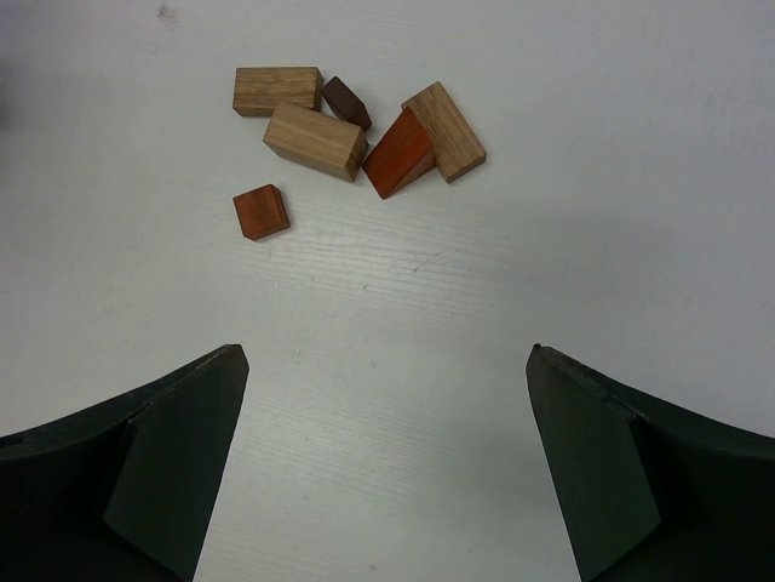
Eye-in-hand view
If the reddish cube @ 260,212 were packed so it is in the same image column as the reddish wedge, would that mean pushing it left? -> no
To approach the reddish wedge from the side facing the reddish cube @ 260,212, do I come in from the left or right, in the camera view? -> left
